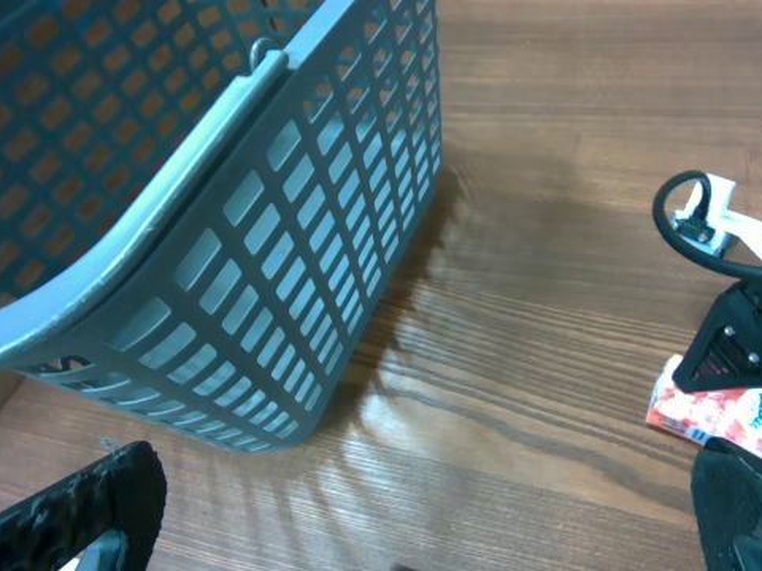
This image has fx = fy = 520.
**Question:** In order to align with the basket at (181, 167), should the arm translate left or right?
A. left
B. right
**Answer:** A

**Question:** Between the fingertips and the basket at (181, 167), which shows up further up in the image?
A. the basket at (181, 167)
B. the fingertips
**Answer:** A

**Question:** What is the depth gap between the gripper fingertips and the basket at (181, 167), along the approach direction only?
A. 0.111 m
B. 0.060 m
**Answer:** A

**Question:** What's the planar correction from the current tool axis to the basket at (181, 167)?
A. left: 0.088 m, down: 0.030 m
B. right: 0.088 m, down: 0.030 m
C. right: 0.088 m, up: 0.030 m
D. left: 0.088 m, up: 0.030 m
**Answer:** D

